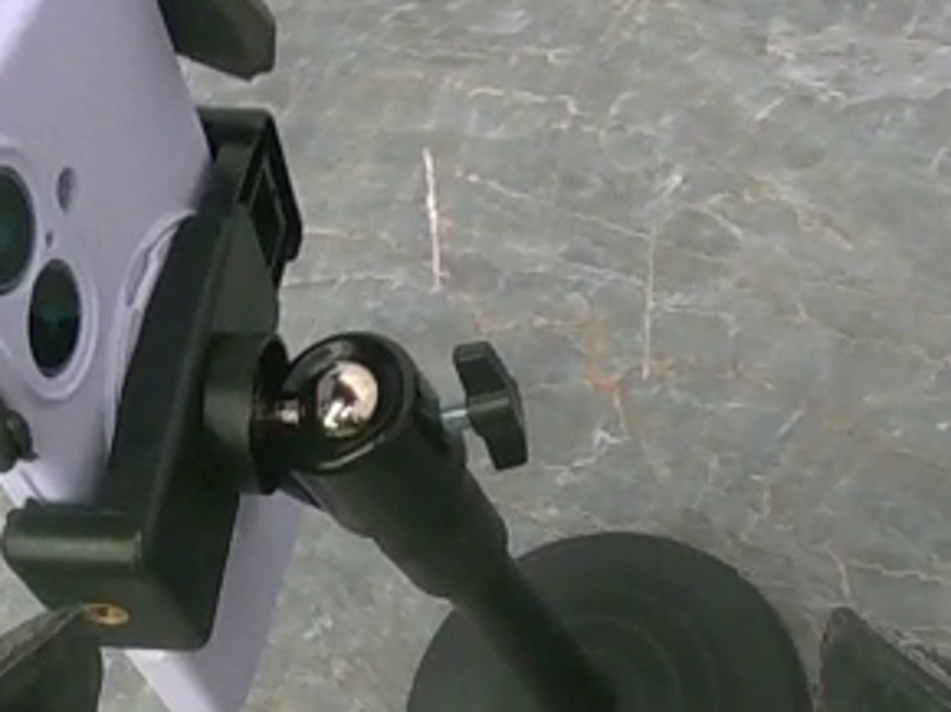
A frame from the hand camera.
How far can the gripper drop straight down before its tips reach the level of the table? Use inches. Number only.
7.9
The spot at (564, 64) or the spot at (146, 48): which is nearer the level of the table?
spot at (564, 64)
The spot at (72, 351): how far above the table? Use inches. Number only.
8.4
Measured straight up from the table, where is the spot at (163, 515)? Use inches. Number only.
7.7
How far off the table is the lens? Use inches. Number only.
13.1
